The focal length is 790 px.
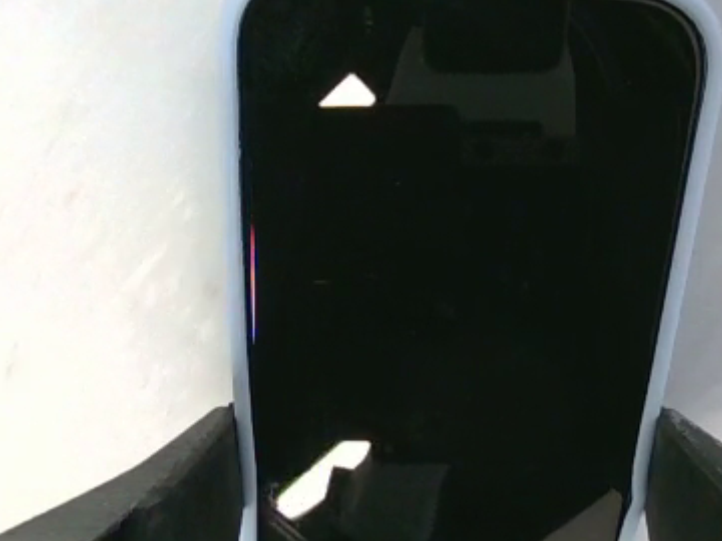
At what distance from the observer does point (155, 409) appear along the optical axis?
6.45 inches

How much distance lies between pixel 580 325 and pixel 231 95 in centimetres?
6.7

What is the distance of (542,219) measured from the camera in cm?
12.4

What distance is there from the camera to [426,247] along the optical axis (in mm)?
128

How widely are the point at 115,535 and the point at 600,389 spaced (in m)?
0.082

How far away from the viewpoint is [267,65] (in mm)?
123

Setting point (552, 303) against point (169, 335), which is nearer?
point (552, 303)

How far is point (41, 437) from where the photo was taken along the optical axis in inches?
6.68

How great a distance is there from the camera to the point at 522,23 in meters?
0.116

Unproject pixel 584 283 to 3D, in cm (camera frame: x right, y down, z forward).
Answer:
(3.7, 0.2, 12.6)

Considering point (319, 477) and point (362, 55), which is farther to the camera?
point (319, 477)

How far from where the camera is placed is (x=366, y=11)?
0.389 feet

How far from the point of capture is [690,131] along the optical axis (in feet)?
0.390

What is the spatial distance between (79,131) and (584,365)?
97 millimetres

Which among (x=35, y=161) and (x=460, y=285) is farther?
(x=35, y=161)

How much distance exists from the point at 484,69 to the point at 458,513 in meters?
0.079

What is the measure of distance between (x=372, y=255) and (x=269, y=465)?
0.146 ft

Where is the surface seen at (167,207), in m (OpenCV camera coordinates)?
(-0.035, -0.011, 0.149)

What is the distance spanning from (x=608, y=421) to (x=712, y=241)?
38 mm

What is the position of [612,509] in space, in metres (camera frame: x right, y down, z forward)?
(0.047, 0.044, 0.138)

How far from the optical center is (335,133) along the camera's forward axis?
0.409 ft
